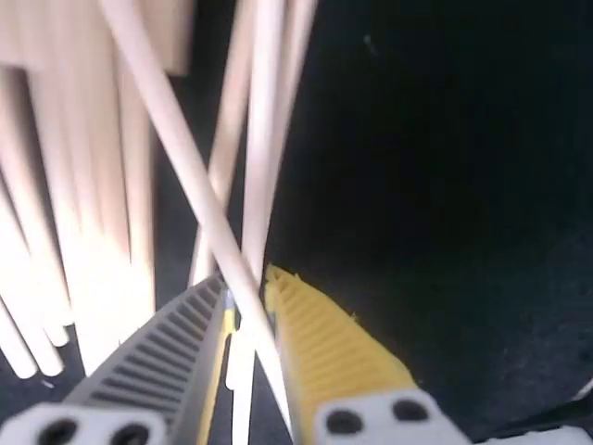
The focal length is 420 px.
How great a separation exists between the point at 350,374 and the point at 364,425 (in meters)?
0.02

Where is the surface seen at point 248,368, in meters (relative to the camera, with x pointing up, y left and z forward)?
(-0.049, 0.012, 0.136)

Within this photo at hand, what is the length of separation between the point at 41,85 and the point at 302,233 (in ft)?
0.25

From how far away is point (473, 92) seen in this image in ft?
0.34

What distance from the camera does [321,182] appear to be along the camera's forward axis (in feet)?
0.38

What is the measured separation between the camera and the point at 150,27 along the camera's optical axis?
0.309ft

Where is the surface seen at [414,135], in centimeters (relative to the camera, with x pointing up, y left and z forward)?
(2.1, -3.3, 11.0)

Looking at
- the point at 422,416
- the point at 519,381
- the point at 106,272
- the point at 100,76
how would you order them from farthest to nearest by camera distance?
the point at 519,381 → the point at 106,272 → the point at 100,76 → the point at 422,416

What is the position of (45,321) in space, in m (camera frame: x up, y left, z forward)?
(-0.033, 0.075, 0.132)

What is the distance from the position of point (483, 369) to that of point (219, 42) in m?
0.14

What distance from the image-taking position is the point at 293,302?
113 millimetres

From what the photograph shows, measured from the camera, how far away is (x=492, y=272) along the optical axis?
0.426ft

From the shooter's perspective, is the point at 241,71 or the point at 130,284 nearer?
the point at 241,71

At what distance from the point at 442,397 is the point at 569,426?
0.195 ft

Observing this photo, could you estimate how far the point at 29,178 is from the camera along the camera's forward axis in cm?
11.0

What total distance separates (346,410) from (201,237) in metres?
0.06

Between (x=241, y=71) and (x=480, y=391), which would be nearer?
(x=241, y=71)

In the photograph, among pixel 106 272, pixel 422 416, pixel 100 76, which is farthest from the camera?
pixel 106 272

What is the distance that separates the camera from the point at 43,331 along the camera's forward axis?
0.13 m

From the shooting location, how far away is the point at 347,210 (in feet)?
0.39

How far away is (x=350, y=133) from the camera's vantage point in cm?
11.0

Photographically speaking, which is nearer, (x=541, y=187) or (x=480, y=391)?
(x=541, y=187)

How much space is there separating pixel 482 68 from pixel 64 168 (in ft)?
0.35
